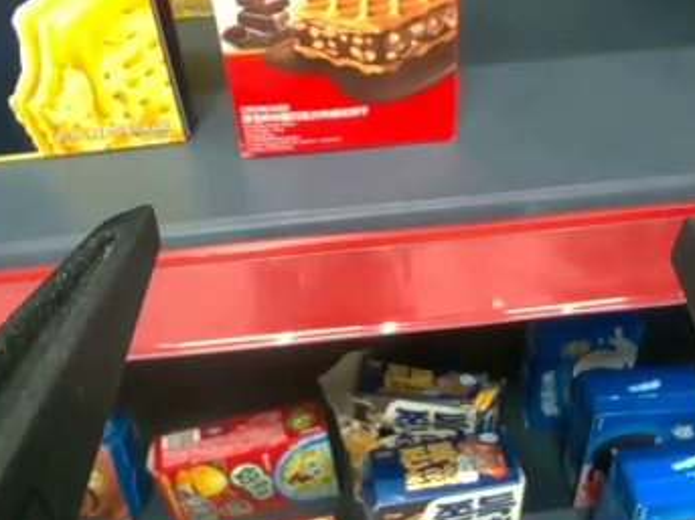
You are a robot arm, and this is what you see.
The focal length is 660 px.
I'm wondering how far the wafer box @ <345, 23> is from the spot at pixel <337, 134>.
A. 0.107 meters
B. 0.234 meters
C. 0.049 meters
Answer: C. 0.049 meters
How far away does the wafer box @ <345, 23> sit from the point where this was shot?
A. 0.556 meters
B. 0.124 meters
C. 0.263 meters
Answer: C. 0.263 meters
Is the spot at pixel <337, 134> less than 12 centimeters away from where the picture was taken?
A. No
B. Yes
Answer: A. No
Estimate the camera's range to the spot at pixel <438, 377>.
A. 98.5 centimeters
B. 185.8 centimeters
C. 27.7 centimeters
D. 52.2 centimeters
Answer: D. 52.2 centimeters
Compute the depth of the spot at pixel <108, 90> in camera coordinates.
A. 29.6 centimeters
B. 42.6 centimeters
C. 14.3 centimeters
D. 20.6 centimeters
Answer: A. 29.6 centimeters
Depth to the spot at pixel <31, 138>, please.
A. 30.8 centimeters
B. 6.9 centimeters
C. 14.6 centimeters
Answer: A. 30.8 centimeters
